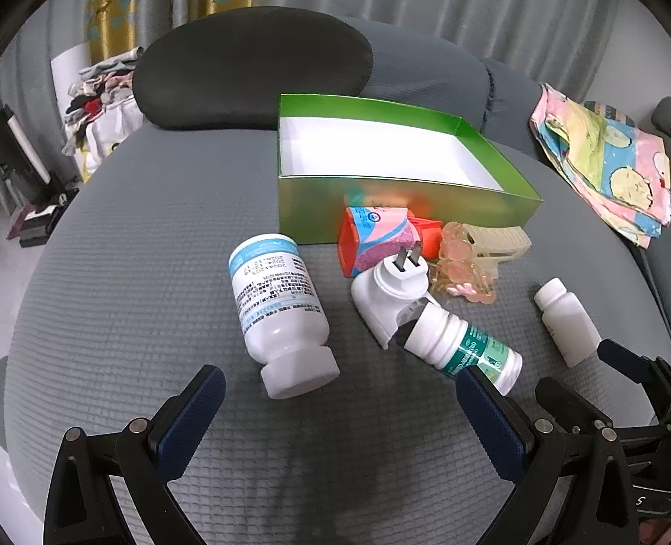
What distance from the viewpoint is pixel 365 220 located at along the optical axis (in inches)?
7.73

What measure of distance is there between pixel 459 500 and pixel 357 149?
1.278 ft

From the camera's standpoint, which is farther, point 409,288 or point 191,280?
point 191,280

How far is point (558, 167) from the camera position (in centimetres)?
51.8

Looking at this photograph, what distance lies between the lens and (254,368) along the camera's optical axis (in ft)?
0.539

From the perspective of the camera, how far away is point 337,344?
18.2cm

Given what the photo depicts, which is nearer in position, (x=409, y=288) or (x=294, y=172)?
(x=409, y=288)

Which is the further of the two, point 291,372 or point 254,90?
point 254,90

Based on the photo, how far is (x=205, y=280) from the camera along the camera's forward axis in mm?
199

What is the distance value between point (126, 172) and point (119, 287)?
200 millimetres

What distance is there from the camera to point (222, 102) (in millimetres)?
320

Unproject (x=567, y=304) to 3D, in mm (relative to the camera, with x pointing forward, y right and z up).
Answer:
(188, 215, -27)

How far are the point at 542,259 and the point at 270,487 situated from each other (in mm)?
368

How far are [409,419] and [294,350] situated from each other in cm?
8.9

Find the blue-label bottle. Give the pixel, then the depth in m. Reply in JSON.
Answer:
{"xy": [279, 310], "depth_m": 0.144}

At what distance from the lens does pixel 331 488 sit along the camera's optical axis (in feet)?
0.403

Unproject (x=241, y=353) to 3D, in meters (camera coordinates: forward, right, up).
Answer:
(0.169, -0.062, -0.053)

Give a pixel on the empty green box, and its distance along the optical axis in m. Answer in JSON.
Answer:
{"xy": [402, 200], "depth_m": 0.210}

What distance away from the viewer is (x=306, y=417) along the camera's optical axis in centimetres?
14.9
